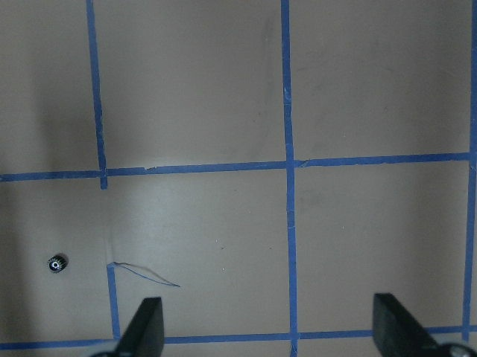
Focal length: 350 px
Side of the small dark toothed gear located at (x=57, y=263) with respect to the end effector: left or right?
Left.
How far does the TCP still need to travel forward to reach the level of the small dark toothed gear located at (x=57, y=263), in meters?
About 0.297 meters.
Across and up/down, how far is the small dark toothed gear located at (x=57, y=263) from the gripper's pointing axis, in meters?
Left: 0.259 meters, down: 0.091 meters.
